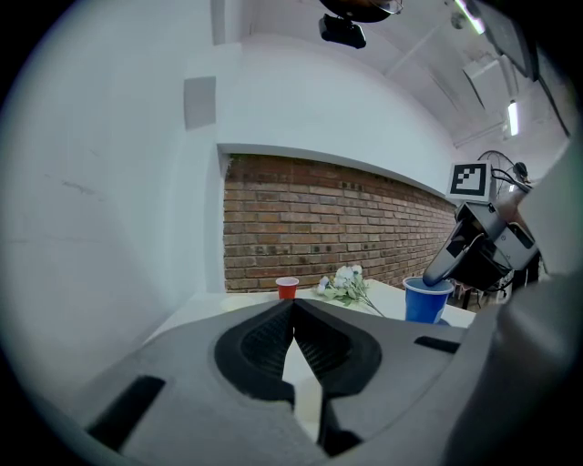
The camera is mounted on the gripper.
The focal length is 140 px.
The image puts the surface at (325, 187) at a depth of 81.5 centimetres.
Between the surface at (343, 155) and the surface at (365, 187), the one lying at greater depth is the surface at (365, 187).
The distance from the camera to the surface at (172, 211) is 43.1 centimetres.
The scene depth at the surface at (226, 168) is 67.9 centimetres.
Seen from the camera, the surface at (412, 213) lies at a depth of 102.2 centimetres.
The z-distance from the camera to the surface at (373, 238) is 88.4 centimetres.
